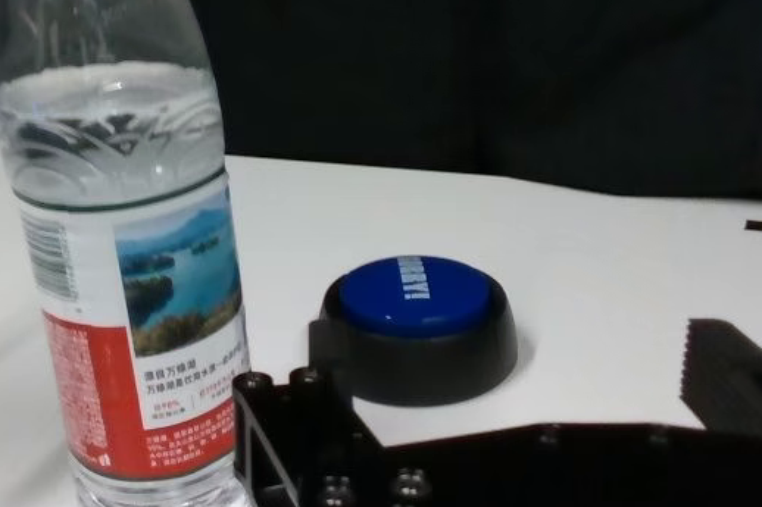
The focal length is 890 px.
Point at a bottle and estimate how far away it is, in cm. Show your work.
Location: (106, 103)
Opposite edges: (19, 205), (226, 179)
Span in the image = sqrt((226 - 19)^2 + (205 - 179)^2) = 209 px
Real span: about 5.7 cm
Distance from the camera = focal length * real span / span in the image = 890 * 5.7 / 209 = 24.3 cm
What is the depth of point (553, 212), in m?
0.546
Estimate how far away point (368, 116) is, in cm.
63.4
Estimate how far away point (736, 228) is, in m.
0.504
